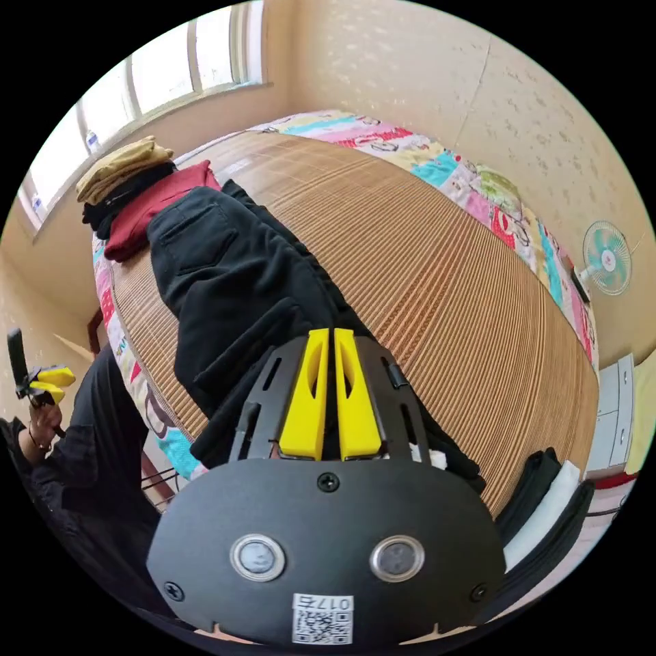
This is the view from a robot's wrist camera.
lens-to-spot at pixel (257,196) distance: 14.8 inches
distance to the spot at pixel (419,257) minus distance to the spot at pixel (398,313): 1.8 inches
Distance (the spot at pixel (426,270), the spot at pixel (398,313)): 5.1 inches
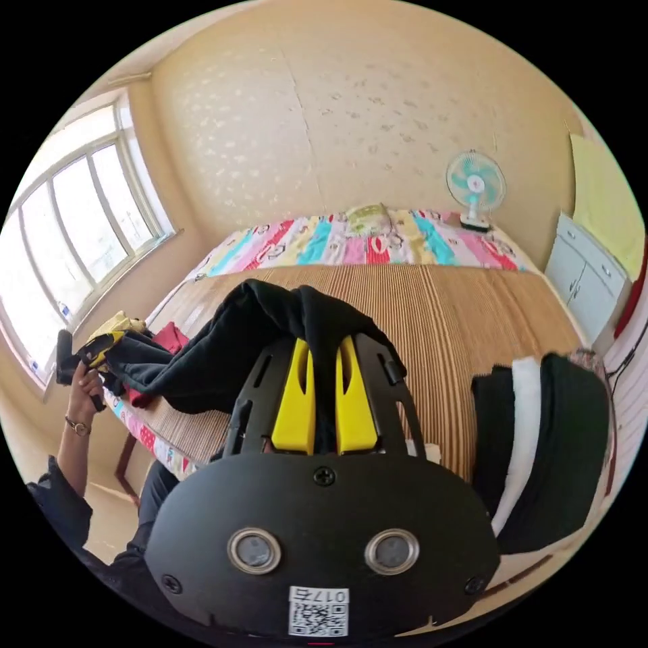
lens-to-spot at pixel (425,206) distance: 45.0 inches
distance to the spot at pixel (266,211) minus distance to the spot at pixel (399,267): 28.3 inches
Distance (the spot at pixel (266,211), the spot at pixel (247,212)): 8.1 inches
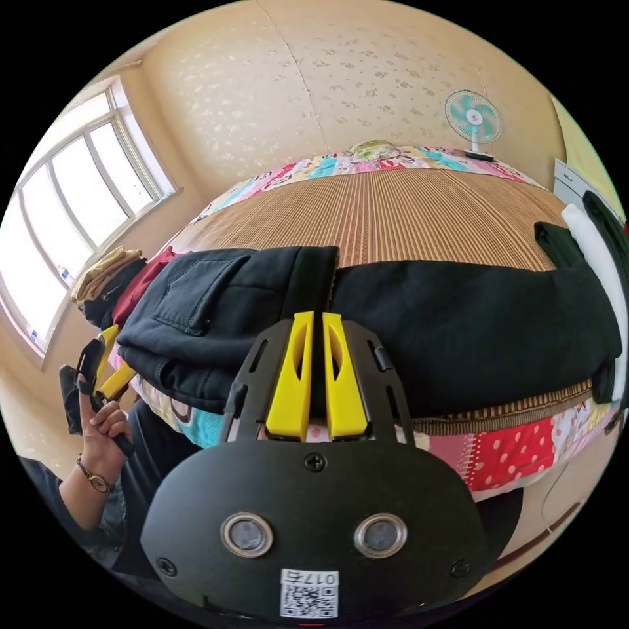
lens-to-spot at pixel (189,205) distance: 53.7 inches
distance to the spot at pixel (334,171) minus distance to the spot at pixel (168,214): -17.9 inches
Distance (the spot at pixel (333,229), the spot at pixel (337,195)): 9.4 inches
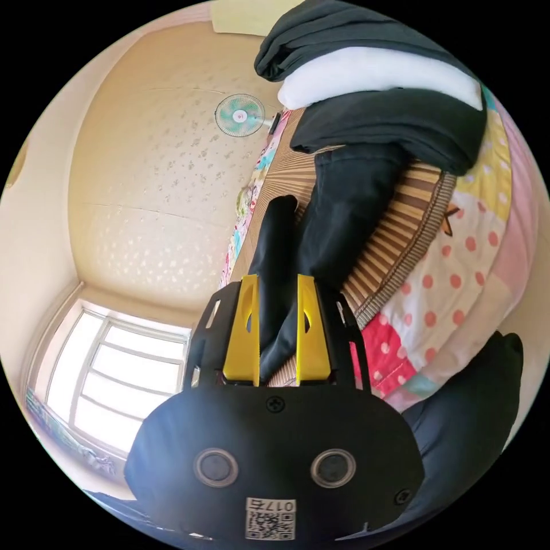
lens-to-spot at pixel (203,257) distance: 71.4 inches
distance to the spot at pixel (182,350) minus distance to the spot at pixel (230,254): 17.2 inches
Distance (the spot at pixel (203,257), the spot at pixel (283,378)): 74.2 inches
